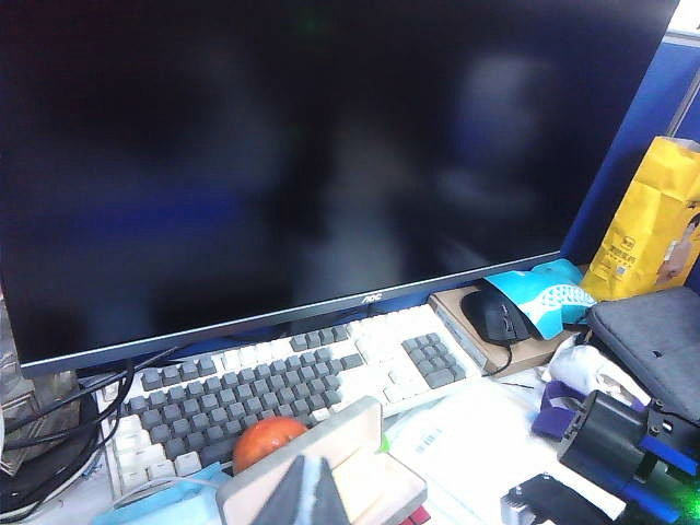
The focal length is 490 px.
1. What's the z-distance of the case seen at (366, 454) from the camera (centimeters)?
Approx. 47.3 cm.
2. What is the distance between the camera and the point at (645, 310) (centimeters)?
Approx. 74.0 cm.
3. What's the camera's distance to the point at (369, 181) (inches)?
Approx. 16.7 in.
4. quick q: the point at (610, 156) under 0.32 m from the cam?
No.
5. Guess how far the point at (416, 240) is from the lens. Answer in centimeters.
Approx. 50.3 cm.
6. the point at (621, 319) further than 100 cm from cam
No.
